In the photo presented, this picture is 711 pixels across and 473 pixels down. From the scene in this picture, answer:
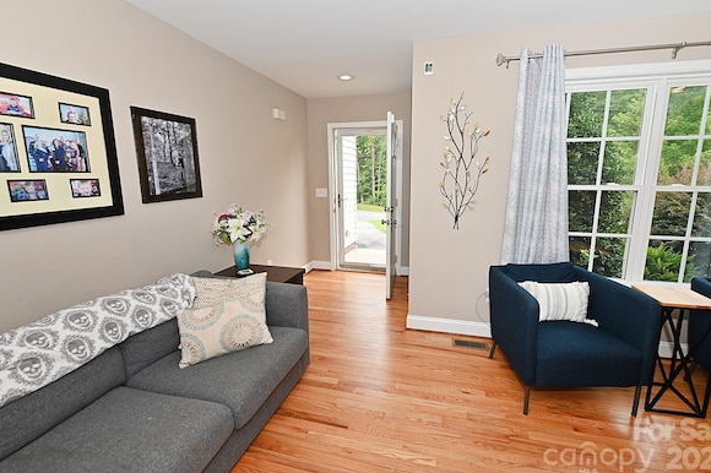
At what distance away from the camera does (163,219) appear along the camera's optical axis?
2.36 meters

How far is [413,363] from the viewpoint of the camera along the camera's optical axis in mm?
2531

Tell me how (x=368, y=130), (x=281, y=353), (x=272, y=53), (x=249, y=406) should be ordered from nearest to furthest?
1. (x=249, y=406)
2. (x=281, y=353)
3. (x=272, y=53)
4. (x=368, y=130)

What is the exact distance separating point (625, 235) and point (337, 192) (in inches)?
137

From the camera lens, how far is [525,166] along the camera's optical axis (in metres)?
2.46

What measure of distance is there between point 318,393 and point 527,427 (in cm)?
134

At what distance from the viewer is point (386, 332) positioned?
3.03 metres

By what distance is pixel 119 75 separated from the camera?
200 cm

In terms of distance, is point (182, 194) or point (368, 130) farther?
point (368, 130)

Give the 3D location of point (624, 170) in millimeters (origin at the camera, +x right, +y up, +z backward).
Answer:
(2167, 529, -2413)

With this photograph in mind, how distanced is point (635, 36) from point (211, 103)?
334 cm

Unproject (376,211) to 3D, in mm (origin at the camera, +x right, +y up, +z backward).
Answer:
(364, 413, -5047)

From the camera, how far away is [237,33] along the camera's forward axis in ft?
8.05

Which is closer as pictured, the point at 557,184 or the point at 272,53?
the point at 557,184

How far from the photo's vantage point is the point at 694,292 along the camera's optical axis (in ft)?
6.60

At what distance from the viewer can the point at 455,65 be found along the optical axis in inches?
99.8

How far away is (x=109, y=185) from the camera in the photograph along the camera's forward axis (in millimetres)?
1979

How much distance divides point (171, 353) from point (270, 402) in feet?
2.17

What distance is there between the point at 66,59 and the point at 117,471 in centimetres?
200

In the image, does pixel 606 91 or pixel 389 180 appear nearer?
pixel 606 91

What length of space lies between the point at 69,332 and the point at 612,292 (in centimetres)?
306

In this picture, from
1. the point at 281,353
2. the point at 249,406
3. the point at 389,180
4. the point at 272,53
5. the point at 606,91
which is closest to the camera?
the point at 249,406

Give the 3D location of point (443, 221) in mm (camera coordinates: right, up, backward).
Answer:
(804, 142, -2806)
